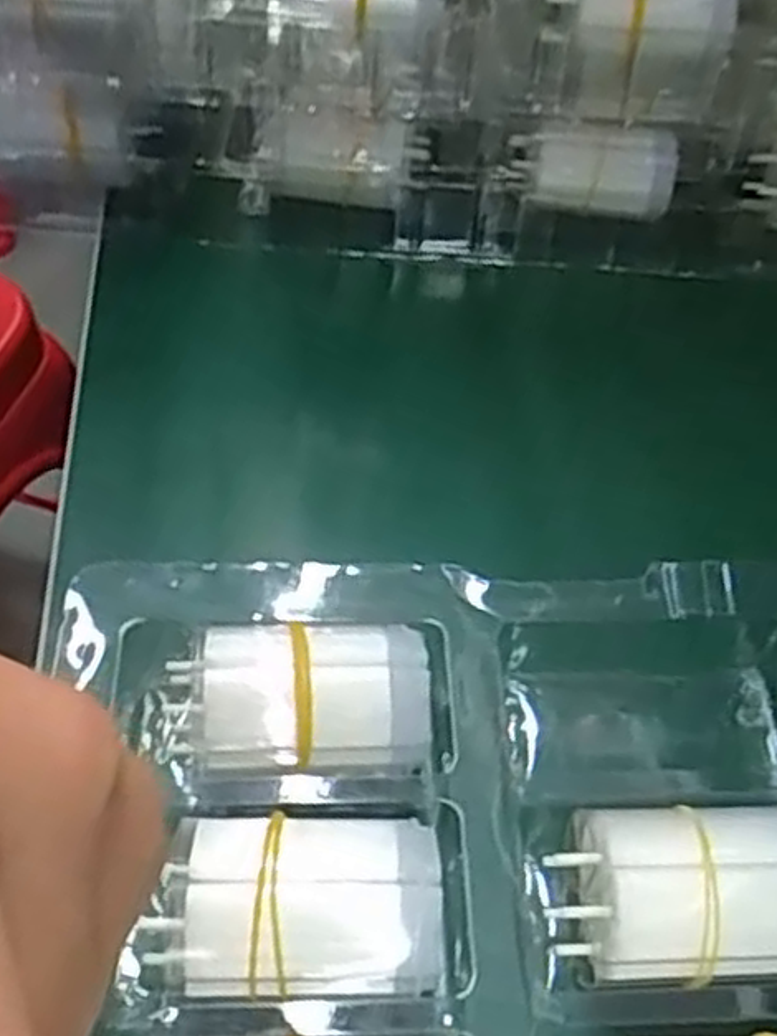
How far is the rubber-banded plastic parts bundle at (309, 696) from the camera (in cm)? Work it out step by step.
Edges: (190, 700), (430, 700)
Physical span ~ 6.0 cm
Span in the image = 430 - 190 = 240 px
Focal length ~ 1080 px
Distance from the camera = focal length * physical span / span in the image = 1080 * 6.0 / 240 = 27.0 cm
